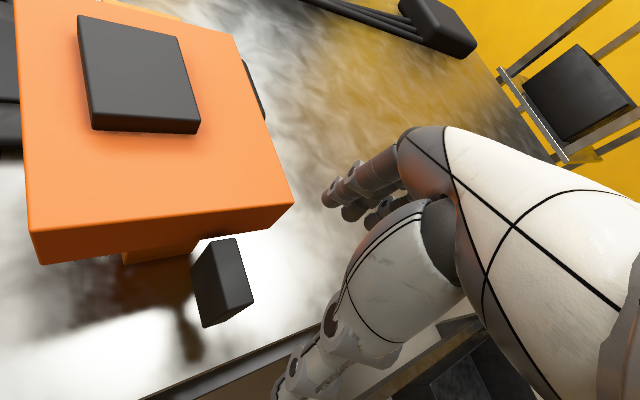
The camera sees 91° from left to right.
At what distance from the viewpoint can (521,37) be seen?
2.760 metres

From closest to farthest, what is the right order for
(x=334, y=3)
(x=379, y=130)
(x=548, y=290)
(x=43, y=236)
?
(x=548, y=290), (x=43, y=236), (x=379, y=130), (x=334, y=3)

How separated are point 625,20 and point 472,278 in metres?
3.333

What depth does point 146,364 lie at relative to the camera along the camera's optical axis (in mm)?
257

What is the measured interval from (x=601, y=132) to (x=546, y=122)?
7.72 inches

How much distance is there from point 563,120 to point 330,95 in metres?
1.153

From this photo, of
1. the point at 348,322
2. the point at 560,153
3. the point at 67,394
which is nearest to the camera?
the point at 348,322

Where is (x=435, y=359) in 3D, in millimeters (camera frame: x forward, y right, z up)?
(1136, 416, -574)

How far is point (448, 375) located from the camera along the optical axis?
4.717 ft

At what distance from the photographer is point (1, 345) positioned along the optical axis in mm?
220

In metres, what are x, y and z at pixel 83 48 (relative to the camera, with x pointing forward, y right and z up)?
(0.189, -0.142, 0.091)

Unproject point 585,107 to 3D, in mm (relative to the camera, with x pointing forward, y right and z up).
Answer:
(1194, 1004, 350)

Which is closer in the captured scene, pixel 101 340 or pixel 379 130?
pixel 101 340

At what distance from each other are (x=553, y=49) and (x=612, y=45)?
138.5 centimetres

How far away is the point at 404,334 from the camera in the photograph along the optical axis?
0.094m

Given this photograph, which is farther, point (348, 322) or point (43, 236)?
point (43, 236)

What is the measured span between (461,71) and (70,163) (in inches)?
48.57

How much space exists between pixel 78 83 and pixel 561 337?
252 mm

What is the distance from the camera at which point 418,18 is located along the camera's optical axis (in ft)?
3.310

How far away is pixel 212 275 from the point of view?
221mm

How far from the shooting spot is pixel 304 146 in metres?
0.488

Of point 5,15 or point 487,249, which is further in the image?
point 5,15

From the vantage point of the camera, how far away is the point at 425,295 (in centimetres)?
8.4
